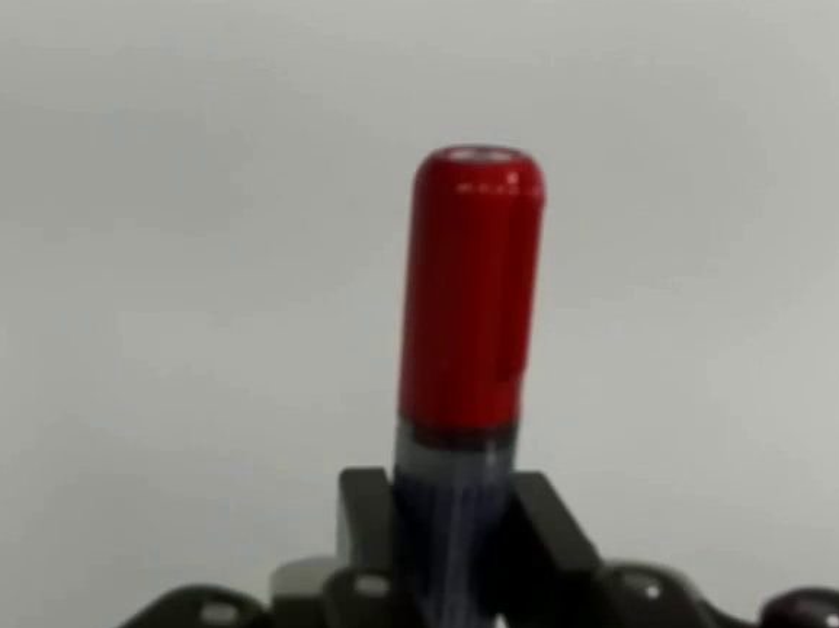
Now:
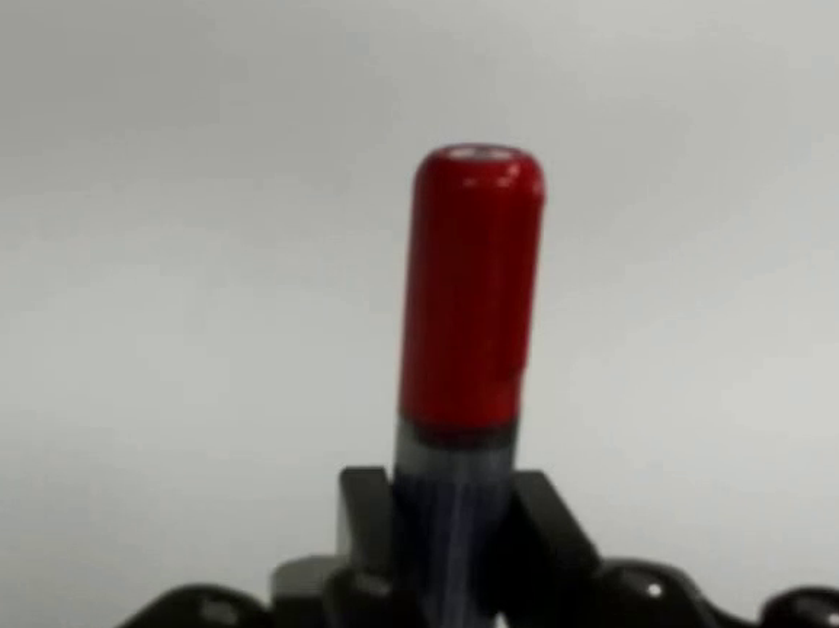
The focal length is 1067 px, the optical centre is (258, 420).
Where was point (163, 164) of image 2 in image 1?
[478, 133]
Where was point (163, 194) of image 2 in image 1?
hidden
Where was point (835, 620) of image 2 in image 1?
on the gripper
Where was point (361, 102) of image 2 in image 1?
[687, 60]
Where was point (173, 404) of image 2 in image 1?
hidden
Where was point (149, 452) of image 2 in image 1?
hidden
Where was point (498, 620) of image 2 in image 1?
on the gripper
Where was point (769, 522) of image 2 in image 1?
out of view
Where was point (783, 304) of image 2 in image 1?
out of view
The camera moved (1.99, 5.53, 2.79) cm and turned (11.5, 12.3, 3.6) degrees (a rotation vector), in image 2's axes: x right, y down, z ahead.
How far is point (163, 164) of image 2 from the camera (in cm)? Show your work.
Match in image 1: (478, 133)
Lens distortion: small
With the camera's turn undone = (478, 133) rotated by (-11.5, -12.3, -3.6) degrees = (231, 352)
Parallax in y = 352 − 164 = 188 px
Pixels from centre = 352 − 420 = -68 px
Depth = (focal length × move down − pixels from centre × move ahead) ÷ parallax = (1067 × 5.53 − (-68) × 2.79) ÷ 188 = (5900.51 − (-189.72)) ÷ 188 = 6090.23 ÷ 188 = 32.4 cm
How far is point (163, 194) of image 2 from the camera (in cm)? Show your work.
Match in image 1: hidden, so can't triangulate
Estimated depth ≈ 32.4 cm
